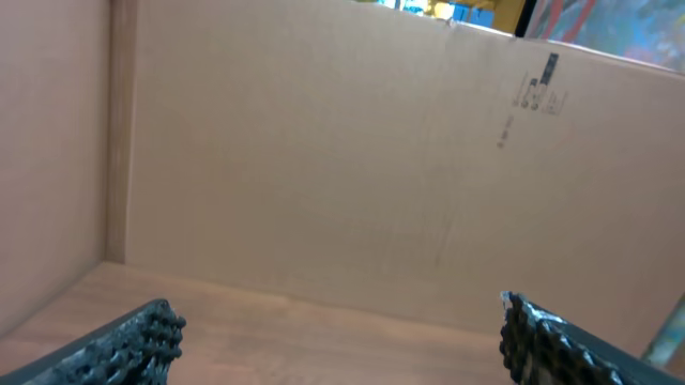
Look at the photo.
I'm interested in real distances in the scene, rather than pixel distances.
Prompt: How far is pixel (x=184, y=305) located from pixel (x=340, y=301)?
Response: The Euclidean distance from pixel (x=184, y=305) to pixel (x=340, y=301) measures 396 mm.

Prompt: What distance is there between pixel (x=37, y=227) and pixel (x=178, y=180)?
Response: The distance of pixel (x=37, y=227) from pixel (x=178, y=180) is about 282 mm.

Prompt: Of the two, pixel (x=178, y=180) and pixel (x=37, y=227), which one is farther back?
Response: Of pixel (x=178, y=180) and pixel (x=37, y=227), the one farther from the camera is pixel (x=178, y=180).

Prompt: What is the Euclidean distance between pixel (x=351, y=301) and pixel (x=600, y=311)?
Response: The 3D distance between pixel (x=351, y=301) and pixel (x=600, y=311) comes to 692 mm.

Prompt: Depth estimate for pixel (x=656, y=321), please.
Response: Measured from the camera, pixel (x=656, y=321) is 958 mm away.

Prompt: Distance of pixel (x=351, y=301) from the lens?
Response: The distance from the camera to pixel (x=351, y=301) is 956 mm.

Prompt: Find the depth of pixel (x=184, y=305).
Response: Pixel (x=184, y=305) is at a depth of 834 mm.

